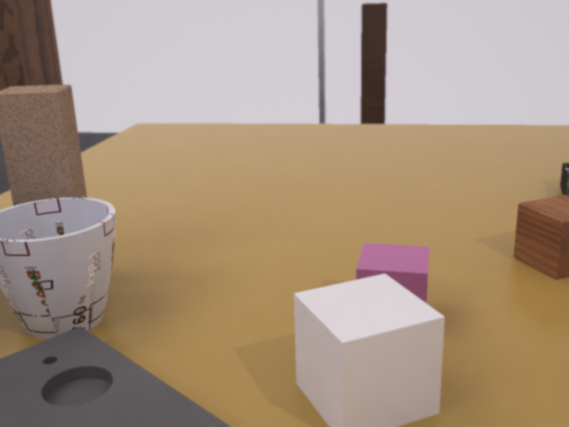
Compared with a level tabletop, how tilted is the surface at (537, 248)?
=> Around 90 degrees.
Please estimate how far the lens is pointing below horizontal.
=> Around 19 degrees.
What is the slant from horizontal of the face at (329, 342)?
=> Around 90 degrees.
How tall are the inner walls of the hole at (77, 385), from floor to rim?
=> Around 0.6 cm.
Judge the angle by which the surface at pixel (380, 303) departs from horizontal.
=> Around 0 degrees.
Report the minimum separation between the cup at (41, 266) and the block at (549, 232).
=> Around 23.6 cm.
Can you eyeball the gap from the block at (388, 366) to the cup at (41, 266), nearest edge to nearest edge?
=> Around 10.6 cm.
